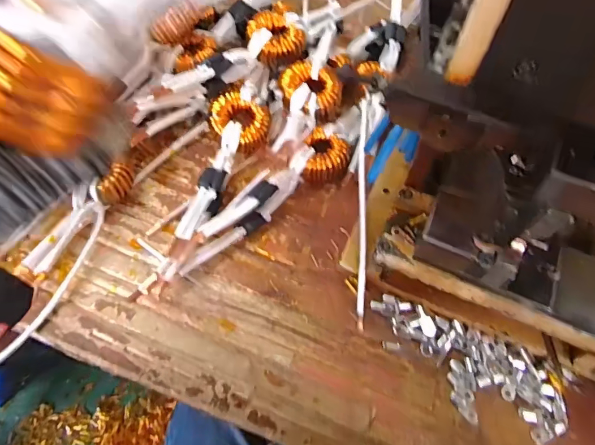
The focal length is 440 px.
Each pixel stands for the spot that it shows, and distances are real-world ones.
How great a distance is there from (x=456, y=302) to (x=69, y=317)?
42.1 cm

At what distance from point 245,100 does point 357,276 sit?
0.863ft

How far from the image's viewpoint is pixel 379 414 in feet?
1.431

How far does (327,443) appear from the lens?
419 millimetres

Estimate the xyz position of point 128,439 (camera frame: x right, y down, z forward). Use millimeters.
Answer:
(-393, 505, 1018)

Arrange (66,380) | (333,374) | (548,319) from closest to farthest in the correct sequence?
(548,319), (333,374), (66,380)

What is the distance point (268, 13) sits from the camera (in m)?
0.597

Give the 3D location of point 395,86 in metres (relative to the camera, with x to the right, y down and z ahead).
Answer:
(0.074, -0.103, 0.330)

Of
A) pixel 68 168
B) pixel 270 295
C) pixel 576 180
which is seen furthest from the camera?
pixel 270 295

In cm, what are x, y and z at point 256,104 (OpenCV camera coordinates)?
(-5.3, -15.3, 56.3)

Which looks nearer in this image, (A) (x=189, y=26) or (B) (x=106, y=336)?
(B) (x=106, y=336)

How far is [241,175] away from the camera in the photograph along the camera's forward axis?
1.890ft

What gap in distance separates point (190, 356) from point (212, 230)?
0.135 m

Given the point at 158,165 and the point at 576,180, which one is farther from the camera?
the point at 158,165

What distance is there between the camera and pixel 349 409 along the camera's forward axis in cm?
43.7

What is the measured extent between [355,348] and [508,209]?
23.0cm

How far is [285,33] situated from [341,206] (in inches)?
9.70

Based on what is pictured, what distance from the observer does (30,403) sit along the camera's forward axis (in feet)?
3.449

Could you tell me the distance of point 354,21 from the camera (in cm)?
71.8

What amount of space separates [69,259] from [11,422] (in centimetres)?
78.9

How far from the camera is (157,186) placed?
56.2 centimetres

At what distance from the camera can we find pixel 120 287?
0.489 m

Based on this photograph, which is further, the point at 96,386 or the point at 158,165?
the point at 96,386
